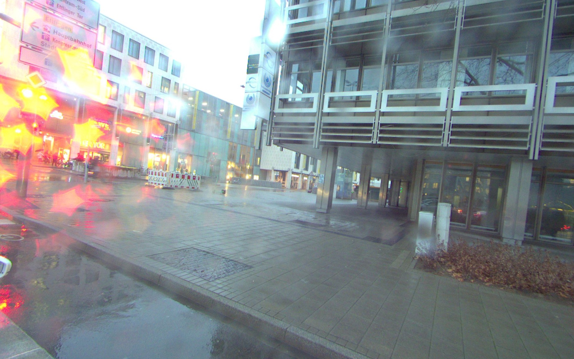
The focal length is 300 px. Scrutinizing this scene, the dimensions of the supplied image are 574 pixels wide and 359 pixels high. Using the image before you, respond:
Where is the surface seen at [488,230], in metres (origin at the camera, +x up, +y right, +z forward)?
(-2.06, 10.07, 14.80)

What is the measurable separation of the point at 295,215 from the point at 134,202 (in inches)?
244

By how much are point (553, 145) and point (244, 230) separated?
1059cm

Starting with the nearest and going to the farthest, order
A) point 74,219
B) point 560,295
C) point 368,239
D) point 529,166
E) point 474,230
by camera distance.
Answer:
point 560,295
point 74,219
point 368,239
point 529,166
point 474,230

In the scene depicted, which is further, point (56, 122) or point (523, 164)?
point (56, 122)

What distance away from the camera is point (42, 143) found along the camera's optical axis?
45032mm

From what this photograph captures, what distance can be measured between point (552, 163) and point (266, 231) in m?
11.4

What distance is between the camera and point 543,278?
510cm

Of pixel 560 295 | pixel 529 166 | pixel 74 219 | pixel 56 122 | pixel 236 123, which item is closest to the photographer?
pixel 560 295

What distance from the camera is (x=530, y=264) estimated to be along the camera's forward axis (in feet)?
19.5

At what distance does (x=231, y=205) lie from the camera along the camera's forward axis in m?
13.3

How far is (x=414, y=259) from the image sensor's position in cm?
678

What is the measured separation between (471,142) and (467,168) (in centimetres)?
350

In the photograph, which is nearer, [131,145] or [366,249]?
[366,249]

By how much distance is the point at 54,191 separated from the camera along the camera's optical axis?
11.5 metres

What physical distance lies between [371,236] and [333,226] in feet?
5.41

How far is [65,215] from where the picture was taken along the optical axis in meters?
7.37

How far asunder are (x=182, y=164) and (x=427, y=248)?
19.0 metres

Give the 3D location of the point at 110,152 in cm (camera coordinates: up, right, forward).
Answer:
(507, -2685, 4461)

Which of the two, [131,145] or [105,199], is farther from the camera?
[131,145]

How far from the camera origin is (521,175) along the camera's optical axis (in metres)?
10.6

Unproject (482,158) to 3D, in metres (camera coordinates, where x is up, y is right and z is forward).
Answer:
(1.15, 8.05, 12.22)

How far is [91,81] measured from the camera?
10.4 meters
